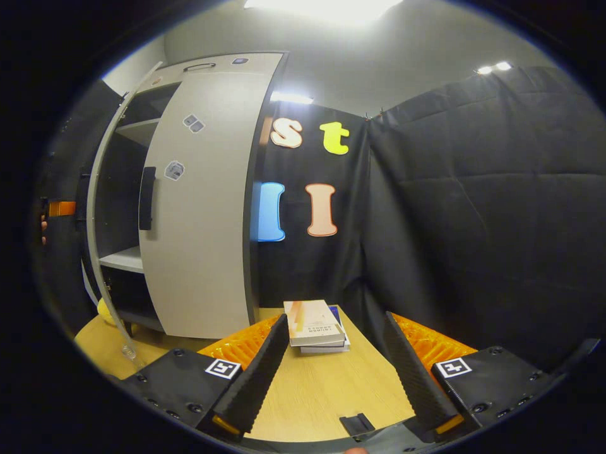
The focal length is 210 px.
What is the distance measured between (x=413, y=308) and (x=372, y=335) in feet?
1.11

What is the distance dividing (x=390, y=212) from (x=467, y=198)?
1.416 feet

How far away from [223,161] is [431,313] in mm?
960

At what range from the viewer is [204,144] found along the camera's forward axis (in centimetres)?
37.1

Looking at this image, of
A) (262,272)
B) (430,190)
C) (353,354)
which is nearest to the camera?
(353,354)

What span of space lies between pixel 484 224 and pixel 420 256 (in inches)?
13.27

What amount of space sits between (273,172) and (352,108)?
1.07 meters

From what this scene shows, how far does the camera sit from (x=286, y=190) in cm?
102.9

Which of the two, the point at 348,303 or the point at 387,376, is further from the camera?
the point at 348,303

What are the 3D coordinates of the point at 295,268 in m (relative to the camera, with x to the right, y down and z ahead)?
(-0.041, 0.242, 1.028)

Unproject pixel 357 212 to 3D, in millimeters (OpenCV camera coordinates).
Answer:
(322, -101, 1164)

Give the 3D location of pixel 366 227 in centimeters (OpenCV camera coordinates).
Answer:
(36.0, 0.5, 111.0)

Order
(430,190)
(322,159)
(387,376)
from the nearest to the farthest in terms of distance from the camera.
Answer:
(387,376), (430,190), (322,159)

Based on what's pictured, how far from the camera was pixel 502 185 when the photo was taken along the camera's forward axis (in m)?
0.42

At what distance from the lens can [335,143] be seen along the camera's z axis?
1.17 meters

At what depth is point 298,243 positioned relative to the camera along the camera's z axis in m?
1.03

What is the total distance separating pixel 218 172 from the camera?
0.39 meters

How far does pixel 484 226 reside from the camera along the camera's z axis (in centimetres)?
49.8

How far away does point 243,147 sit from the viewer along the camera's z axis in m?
0.40

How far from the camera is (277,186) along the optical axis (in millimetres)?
935

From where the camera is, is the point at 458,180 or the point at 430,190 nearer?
the point at 458,180

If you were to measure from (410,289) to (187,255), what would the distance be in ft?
2.89

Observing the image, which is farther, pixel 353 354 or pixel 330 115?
pixel 330 115
